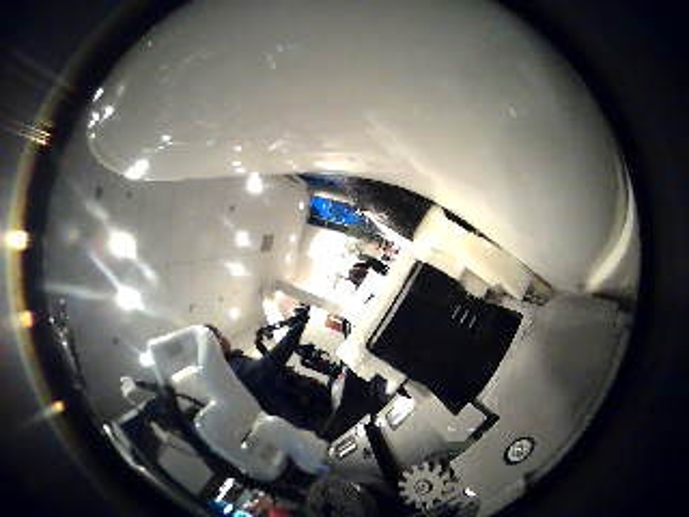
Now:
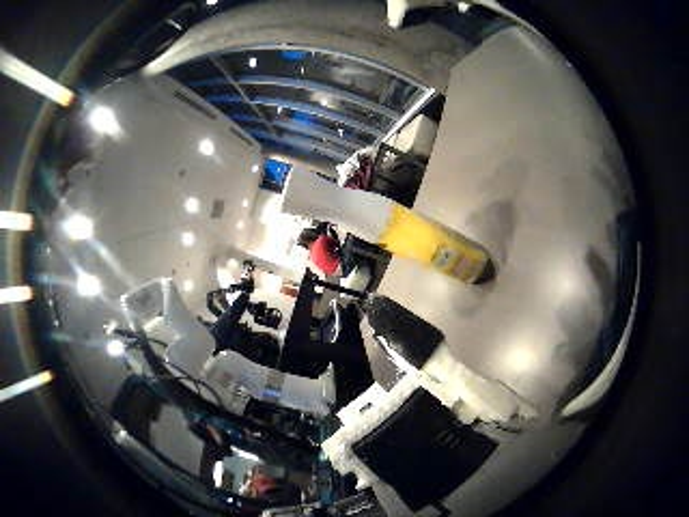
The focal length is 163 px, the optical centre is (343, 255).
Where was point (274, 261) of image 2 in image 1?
[321, 296]
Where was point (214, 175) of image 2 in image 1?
[263, 211]
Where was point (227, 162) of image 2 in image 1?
[275, 199]
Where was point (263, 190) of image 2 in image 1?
[311, 226]
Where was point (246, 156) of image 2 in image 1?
[293, 193]
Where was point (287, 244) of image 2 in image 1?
[334, 278]
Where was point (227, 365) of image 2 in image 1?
[273, 435]
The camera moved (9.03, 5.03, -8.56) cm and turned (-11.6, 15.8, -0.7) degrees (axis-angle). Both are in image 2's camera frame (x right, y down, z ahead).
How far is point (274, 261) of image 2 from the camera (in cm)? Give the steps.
Same point in image 1: (321, 296)
Lens distortion: small
Corrected for the turn = (321, 296) rotated by (11.6, -15.8, 0.7) degrees = (273, 263)
Parallax in y = 263 − 261 = 2 px, too small to triangulate
Depth ≈ 627.6 cm
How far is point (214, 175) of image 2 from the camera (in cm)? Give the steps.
Same point in image 1: (263, 211)
Lens distortion: too large to triangulate
Depth ≈ 340.2 cm
